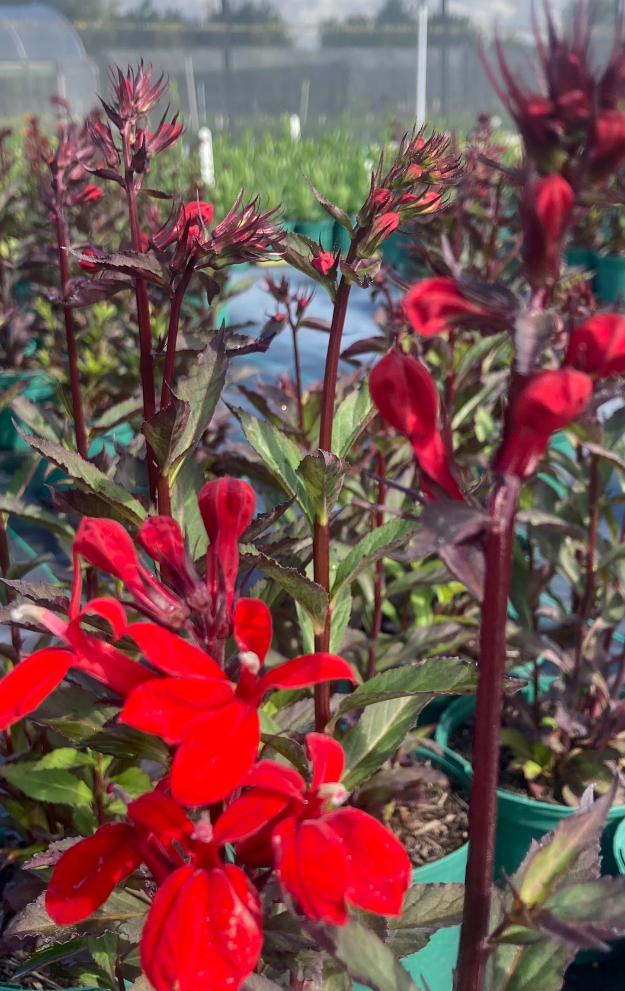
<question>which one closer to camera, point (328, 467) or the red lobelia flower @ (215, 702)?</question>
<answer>The red lobelia flower @ (215, 702).</answer>
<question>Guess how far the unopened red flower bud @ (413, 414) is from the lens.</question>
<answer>About 11.0 inches.</answer>
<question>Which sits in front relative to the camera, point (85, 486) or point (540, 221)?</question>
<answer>Point (540, 221).</answer>
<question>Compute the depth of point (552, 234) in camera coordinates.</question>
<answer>About 10.3 inches.</answer>
